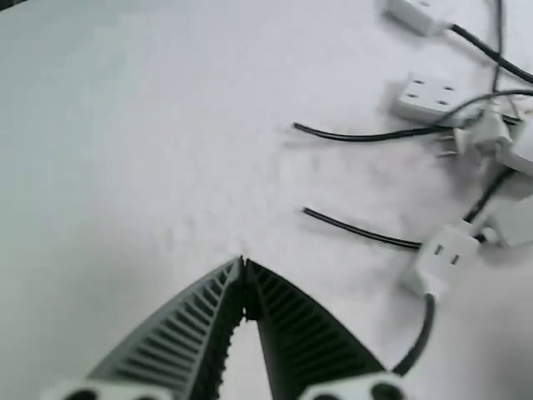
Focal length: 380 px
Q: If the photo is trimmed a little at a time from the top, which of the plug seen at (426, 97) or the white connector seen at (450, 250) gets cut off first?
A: The plug.
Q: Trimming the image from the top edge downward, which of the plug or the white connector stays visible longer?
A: The white connector.
